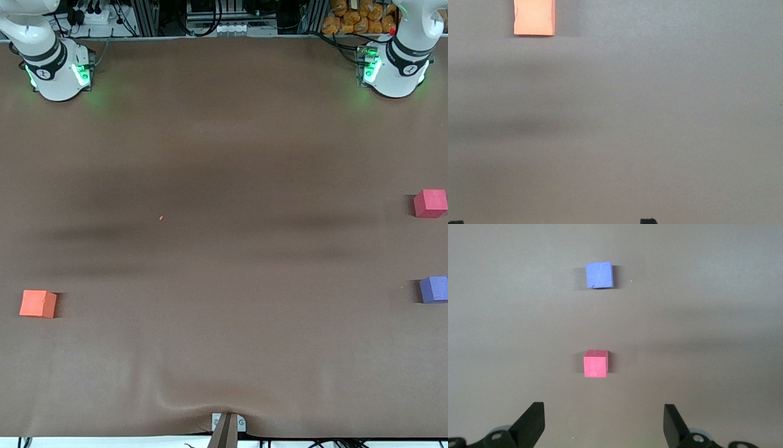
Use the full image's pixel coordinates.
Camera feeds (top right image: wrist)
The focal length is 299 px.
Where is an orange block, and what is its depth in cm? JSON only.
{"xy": [533, 14], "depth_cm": 45.2}
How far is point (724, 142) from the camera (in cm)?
54.5
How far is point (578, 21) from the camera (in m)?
0.500
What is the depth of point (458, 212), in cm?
59.5
